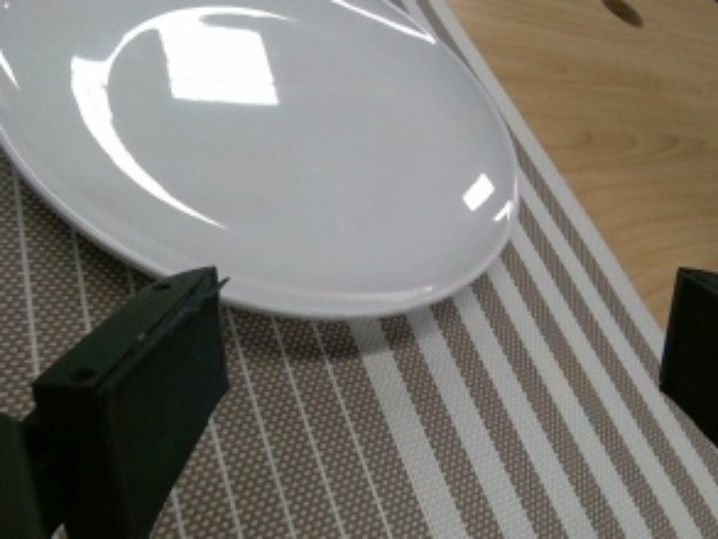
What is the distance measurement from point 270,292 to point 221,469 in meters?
0.049

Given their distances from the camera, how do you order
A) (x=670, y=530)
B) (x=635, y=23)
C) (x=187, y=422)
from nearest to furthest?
(x=187, y=422), (x=670, y=530), (x=635, y=23)

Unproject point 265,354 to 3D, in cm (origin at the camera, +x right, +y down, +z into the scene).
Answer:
(-2.8, 2.6, 16.4)

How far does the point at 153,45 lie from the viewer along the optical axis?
217 millimetres

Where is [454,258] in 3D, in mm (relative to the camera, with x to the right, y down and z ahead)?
(35, -4, 194)

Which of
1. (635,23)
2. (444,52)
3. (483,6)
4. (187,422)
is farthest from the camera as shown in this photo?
(635,23)

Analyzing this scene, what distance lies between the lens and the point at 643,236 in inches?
10.78

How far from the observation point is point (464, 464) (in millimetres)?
166

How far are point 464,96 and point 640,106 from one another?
0.186 metres

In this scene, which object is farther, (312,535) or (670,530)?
(670,530)

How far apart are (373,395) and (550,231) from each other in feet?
0.423

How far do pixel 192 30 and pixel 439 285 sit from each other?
0.505 feet

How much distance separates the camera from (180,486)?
0.137 metres

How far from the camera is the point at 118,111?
193 millimetres

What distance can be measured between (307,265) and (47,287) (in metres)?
0.074

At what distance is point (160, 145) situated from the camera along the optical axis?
0.634 ft

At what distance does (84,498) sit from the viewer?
2.54 inches

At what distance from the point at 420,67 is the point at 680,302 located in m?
0.214

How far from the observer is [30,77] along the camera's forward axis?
0.573ft

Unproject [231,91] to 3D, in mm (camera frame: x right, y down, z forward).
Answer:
(-52, -72, 220)

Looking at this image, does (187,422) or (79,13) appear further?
(79,13)

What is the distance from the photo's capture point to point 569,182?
276 millimetres

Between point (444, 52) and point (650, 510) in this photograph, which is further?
point (444, 52)
